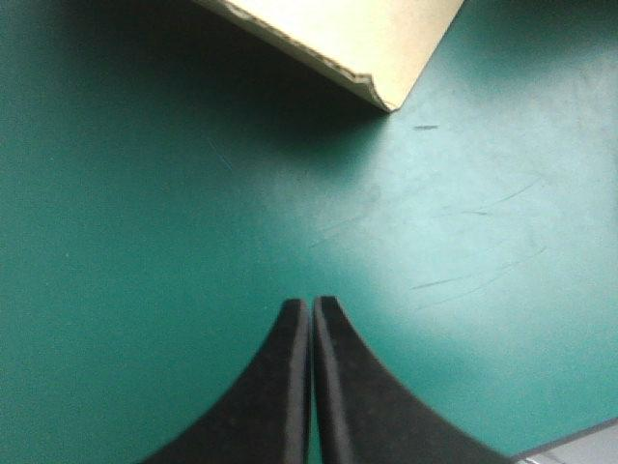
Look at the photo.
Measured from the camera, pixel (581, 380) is 6.9 inches away.
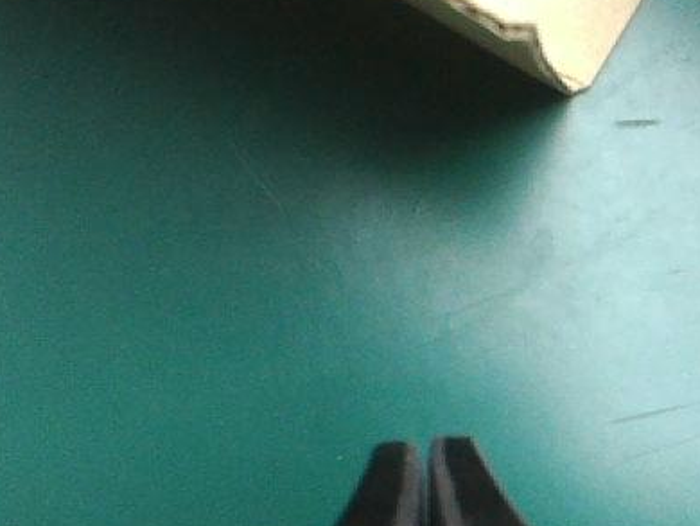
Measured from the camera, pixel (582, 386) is 7.2 inches away.
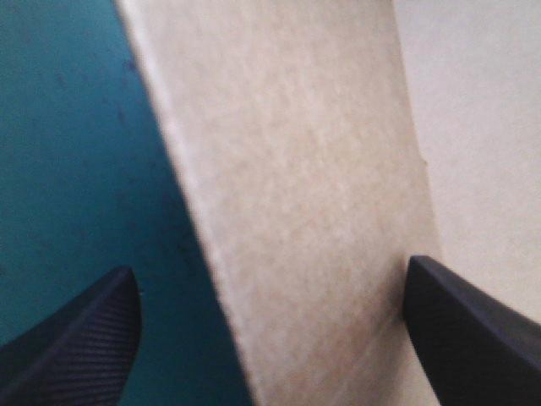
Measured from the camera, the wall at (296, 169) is 3.5 inches away.
